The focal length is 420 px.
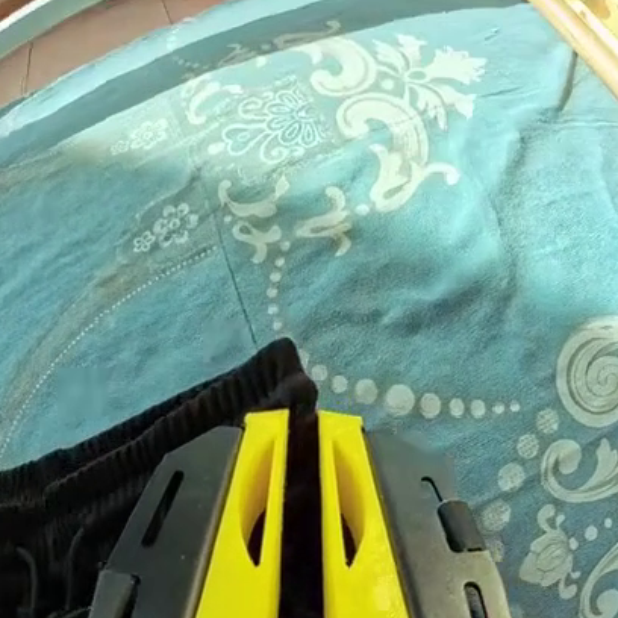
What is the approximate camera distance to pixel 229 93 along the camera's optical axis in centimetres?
39.2

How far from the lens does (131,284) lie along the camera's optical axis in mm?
317

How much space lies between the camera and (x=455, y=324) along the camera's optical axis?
0.905 ft

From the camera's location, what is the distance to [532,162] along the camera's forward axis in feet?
1.068

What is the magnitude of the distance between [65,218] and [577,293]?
0.421m

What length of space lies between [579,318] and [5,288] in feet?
1.532

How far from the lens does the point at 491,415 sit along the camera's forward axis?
0.818 ft

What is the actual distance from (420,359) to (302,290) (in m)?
0.093

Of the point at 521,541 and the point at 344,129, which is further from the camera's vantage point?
the point at 344,129

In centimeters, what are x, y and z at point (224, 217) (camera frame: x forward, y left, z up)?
(33.0, 6.4, 7.2)

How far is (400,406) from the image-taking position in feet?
0.844

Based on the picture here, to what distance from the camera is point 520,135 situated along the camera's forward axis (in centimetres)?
33.7

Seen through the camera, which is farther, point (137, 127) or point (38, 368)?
point (137, 127)

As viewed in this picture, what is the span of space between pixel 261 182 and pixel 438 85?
0.625ft

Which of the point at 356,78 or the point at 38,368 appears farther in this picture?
the point at 356,78

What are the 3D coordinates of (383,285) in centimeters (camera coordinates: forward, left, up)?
(29.2, -5.1, 1.7)

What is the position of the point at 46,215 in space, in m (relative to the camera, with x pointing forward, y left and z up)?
(0.361, 0.241, 0.101)

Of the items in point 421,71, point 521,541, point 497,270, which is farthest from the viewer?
point 421,71

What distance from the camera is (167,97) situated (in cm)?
40.4

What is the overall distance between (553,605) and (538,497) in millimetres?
72

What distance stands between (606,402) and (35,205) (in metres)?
0.507

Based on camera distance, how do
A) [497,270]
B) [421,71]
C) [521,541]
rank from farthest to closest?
[421,71]
[497,270]
[521,541]

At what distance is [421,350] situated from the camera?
0.272 m
